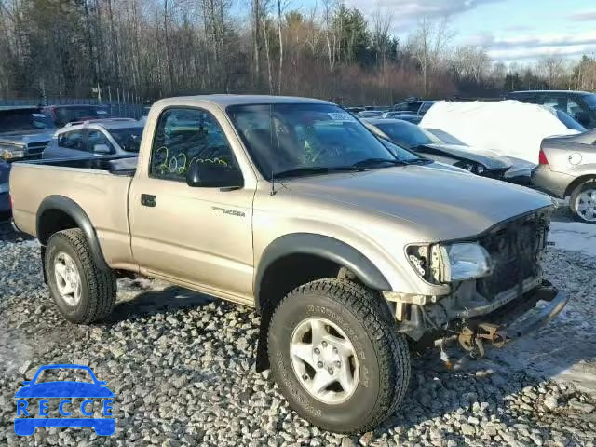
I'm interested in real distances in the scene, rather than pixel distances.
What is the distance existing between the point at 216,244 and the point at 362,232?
117 cm

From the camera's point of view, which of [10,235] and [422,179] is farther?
[10,235]

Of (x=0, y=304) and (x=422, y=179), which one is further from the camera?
(x=0, y=304)

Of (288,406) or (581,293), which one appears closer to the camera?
(288,406)

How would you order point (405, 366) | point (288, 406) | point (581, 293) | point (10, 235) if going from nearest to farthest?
point (405, 366) → point (288, 406) → point (581, 293) → point (10, 235)

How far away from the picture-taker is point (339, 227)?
11.0 feet

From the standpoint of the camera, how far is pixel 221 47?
159 feet

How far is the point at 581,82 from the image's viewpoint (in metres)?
55.8

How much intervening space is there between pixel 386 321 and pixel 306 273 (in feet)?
2.60

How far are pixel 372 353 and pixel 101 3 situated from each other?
2086 inches

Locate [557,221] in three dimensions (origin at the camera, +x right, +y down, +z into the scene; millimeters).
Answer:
(3996, -36, 9320)

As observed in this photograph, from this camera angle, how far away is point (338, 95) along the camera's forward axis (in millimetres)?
50250

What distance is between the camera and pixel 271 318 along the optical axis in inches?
148

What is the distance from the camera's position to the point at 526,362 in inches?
170

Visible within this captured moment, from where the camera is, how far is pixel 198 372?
430 centimetres

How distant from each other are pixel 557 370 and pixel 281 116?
2.63m

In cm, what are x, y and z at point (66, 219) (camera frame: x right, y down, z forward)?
(-213, -4, 556)

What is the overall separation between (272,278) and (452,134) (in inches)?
438

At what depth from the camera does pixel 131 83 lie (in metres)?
47.3

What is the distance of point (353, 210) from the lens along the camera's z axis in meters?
3.36

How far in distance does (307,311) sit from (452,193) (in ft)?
3.72

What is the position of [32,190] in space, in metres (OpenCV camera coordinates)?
(-2.47, -0.31, 5.61)

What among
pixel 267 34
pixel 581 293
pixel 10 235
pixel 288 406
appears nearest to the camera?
pixel 288 406
